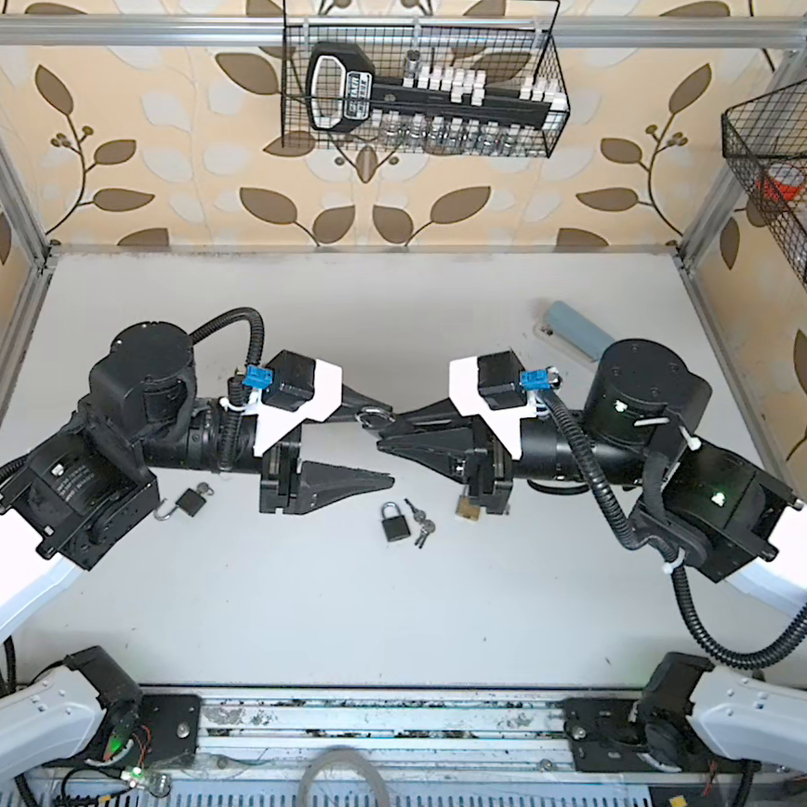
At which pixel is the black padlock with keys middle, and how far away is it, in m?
(395, 528), 0.898 m
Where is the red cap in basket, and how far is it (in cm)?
(783, 182), 89.6 cm
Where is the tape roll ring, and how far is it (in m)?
(360, 760), 0.751 m
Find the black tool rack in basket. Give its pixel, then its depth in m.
(344, 94), 0.864 m
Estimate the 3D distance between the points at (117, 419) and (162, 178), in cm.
76.1
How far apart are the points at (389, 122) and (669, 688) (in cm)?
70.0
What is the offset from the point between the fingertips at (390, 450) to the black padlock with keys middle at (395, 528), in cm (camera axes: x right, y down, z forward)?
4.2, 17.1, 35.7
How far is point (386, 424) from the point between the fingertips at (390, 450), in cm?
2.4
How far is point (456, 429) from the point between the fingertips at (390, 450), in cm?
5.6
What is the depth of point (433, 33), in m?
0.92
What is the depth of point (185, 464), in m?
0.51
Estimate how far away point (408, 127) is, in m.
0.90
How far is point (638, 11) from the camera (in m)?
0.93
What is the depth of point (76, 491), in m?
0.46
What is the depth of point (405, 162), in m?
1.13
